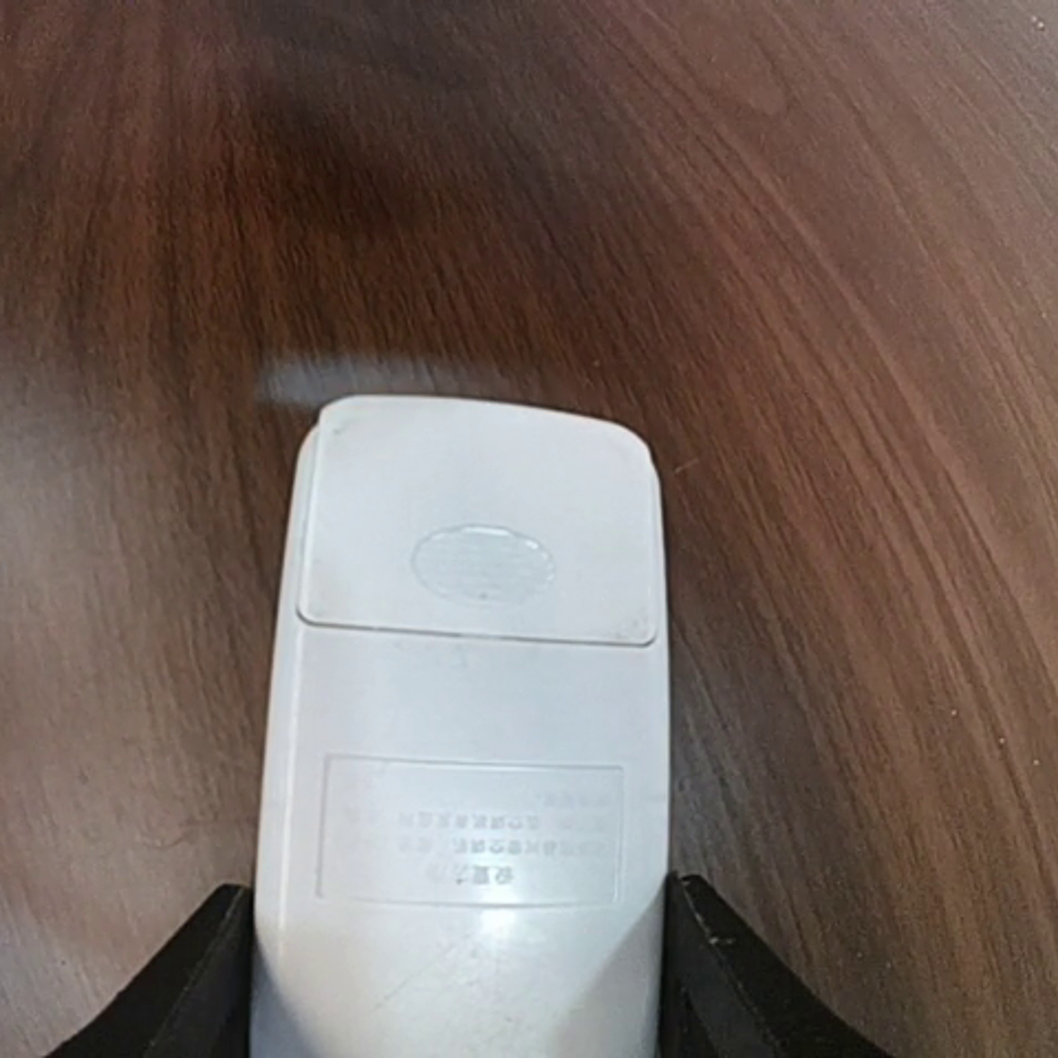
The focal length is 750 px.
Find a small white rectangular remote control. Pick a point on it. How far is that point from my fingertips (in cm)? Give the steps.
Where the fingertips would meet: at (457, 925), depth ~ 9.2 cm
Small white rectangular remote control: at (466, 825), depth ~ 8.5 cm
Forward = object depth - fingertip depth = 8.5 - 9.2 = -0.7 cm
Right of the fingertips ~ 0.1 cm
Down from the fingertips ~ -1.8 cm
Straight-line distance = sqrt(forward**2 + right**2 + down**2) = sqrt((-0.7)**2 + 0.1**2 + (-1.8)**2) = 1.9 cm
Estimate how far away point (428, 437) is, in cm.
10.4
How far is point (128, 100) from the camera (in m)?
0.142
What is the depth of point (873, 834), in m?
0.109
